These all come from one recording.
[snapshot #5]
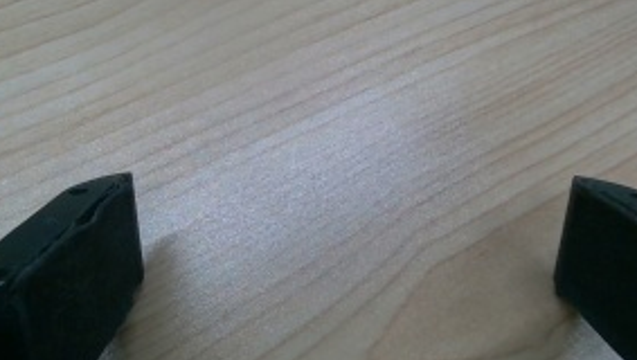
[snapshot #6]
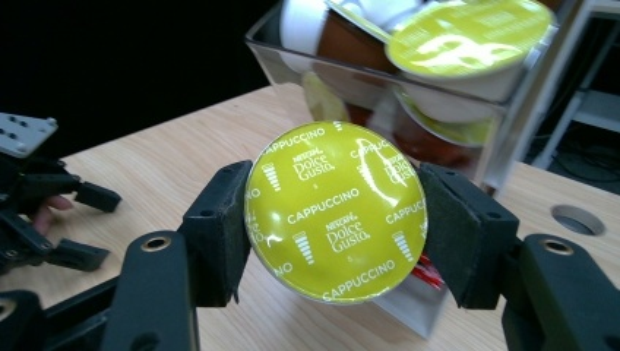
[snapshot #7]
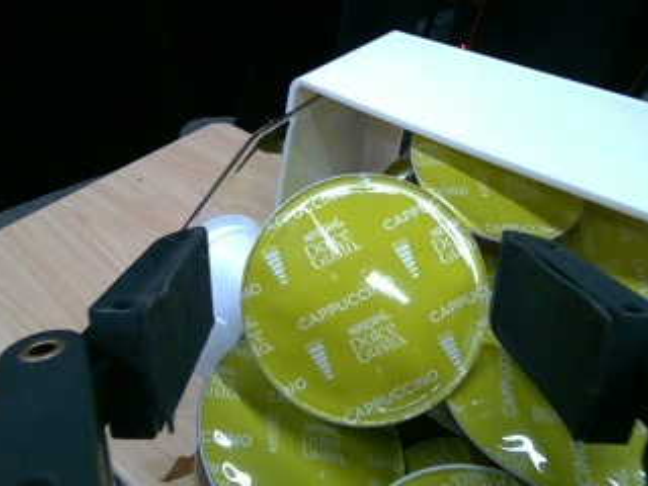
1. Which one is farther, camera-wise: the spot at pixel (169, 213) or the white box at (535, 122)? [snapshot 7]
The spot at pixel (169, 213).
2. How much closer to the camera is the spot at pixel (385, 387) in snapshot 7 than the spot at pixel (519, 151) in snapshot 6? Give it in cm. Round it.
8 centimeters.
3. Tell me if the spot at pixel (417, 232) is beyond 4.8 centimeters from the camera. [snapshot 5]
Yes.
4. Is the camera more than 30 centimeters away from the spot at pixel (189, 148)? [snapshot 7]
Yes.
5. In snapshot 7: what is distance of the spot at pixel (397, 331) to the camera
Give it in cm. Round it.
9 centimeters.
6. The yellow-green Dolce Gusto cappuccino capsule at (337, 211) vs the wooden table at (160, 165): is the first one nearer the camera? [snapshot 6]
Yes.
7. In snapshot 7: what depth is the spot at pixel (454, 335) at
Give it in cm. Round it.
9 centimeters.
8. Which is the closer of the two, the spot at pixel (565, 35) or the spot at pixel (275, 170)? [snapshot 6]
The spot at pixel (275, 170).
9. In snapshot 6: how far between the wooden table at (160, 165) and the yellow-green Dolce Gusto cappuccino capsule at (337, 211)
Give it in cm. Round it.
40 centimeters.
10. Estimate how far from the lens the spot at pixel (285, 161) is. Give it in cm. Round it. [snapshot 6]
8 centimeters.
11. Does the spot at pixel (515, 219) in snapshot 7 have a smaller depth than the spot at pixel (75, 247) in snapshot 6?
Yes.
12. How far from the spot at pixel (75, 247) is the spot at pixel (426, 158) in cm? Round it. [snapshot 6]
28 centimeters.
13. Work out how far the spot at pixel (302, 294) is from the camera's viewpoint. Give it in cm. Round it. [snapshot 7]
9 centimeters.
